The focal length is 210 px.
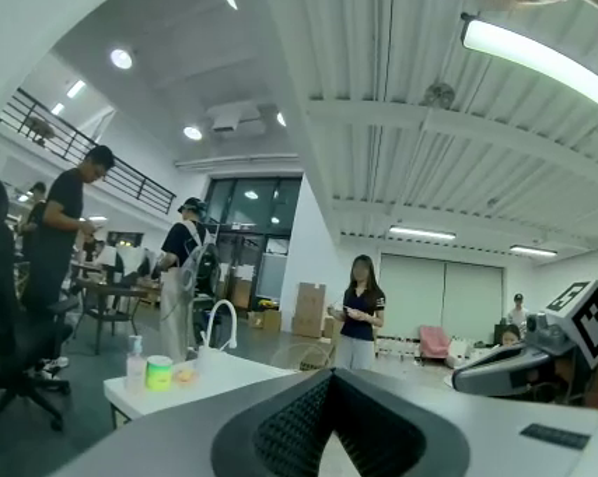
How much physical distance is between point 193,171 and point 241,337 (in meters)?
6.364

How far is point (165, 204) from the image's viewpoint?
7.075m

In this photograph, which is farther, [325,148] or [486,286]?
[486,286]

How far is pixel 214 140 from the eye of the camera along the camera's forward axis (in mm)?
6627

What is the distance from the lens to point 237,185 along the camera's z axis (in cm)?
724.1

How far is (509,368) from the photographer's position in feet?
0.381

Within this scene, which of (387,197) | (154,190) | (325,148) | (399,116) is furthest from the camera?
(154,190)

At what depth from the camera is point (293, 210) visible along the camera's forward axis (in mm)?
6295

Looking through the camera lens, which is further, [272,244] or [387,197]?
[272,244]

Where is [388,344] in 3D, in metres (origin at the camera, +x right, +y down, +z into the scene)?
(2.072, 2.487, 4.256)

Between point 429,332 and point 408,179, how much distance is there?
367.1 cm

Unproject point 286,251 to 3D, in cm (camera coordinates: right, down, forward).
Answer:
(-36.1, 35.3, 601.6)

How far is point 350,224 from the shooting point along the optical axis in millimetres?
4636

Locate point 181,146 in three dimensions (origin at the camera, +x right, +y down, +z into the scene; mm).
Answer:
(-4114, -3263, 6890)

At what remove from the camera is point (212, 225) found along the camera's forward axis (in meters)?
6.913

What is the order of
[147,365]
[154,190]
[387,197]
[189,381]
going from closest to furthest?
[147,365]
[189,381]
[387,197]
[154,190]

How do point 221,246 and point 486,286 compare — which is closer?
point 486,286

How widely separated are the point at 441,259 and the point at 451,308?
128.9cm

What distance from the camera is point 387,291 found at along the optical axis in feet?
15.723

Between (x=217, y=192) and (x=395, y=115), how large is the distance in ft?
22.685

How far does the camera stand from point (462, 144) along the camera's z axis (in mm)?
1745

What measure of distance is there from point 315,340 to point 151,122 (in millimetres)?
7636

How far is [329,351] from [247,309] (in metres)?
2.896
